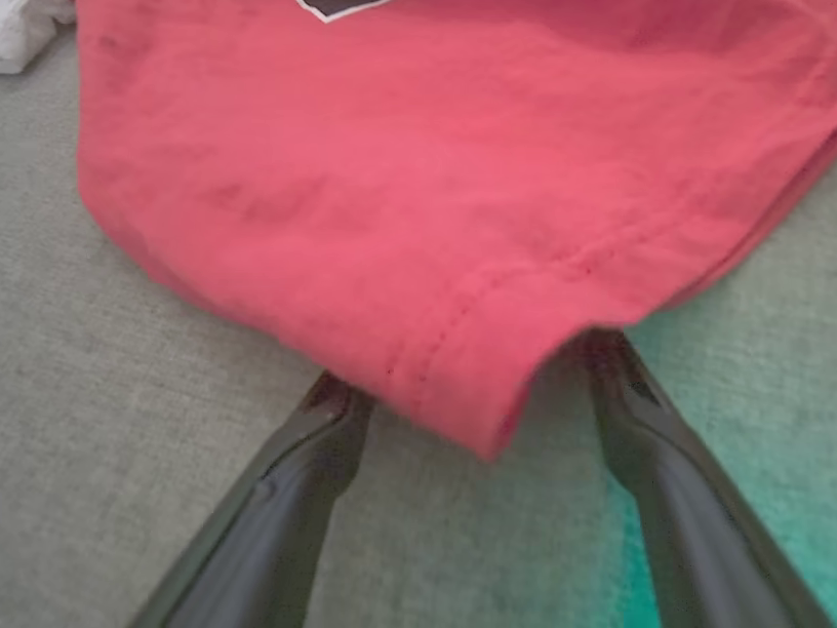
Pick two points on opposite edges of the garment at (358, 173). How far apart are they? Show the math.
Actual span ≈ 18.1 cm
Endpoints: (79, 173), (821, 173)
Span in pixels = 821 − 79 = 742 px
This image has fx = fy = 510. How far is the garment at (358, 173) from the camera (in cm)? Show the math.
Depth = focal length × actual span / span in pixels = 510 × 18.1 / 742 = 12.4 cm
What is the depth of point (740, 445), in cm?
9.0
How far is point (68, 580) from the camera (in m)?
0.089
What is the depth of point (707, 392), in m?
0.096
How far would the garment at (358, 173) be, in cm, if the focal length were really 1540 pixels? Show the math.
Depth = focal length × actual span / span in pixels = 1540 × 18.1 / 742 = 37.6 cm
